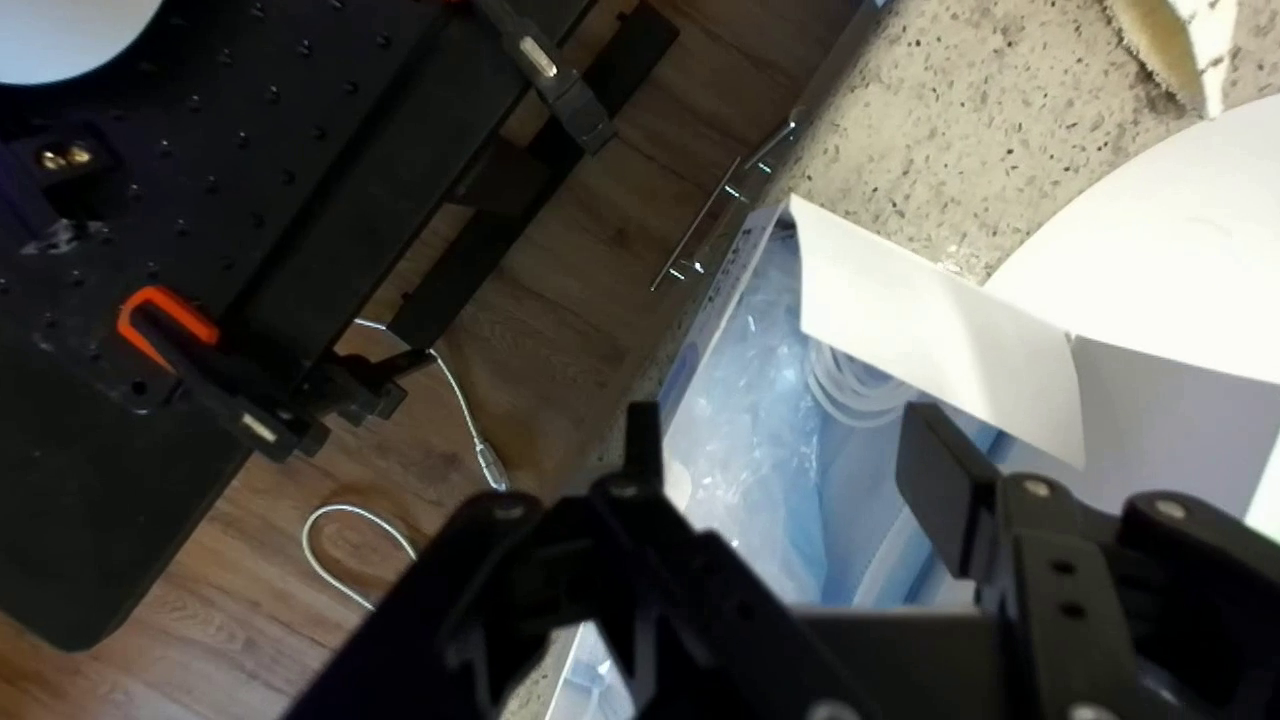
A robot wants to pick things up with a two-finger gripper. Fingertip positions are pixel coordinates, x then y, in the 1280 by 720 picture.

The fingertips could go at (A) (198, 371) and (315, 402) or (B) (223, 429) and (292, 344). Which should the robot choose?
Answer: B

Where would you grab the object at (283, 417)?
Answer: [[203, 417], [268, 332]]

